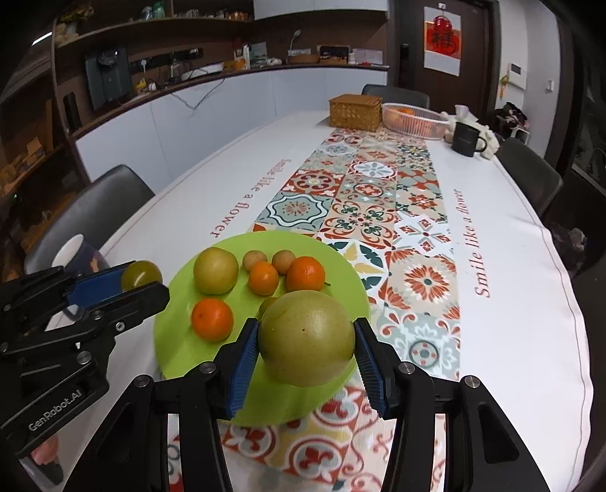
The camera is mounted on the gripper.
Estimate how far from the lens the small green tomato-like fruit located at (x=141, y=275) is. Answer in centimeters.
11.1 centimeters.
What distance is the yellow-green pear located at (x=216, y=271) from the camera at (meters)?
0.216 meters.
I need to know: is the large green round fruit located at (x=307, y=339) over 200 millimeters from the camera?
No.
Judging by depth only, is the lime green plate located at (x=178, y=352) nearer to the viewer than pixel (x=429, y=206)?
Yes.
